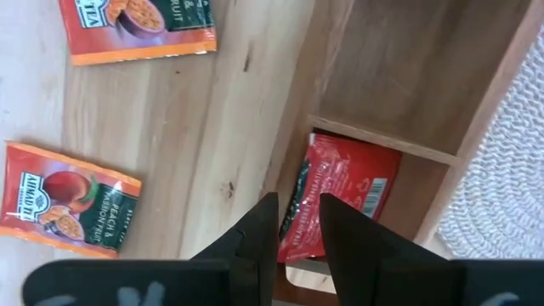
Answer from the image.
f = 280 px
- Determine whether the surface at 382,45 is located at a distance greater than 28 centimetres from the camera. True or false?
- false
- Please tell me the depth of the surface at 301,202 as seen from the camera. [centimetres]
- 12.2 centimetres
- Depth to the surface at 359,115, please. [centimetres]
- 15.4 centimetres
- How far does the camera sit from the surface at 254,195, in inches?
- 6.8 inches
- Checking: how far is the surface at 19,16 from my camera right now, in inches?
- 5.5 inches
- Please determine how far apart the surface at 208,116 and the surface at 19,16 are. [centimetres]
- 10.5 centimetres
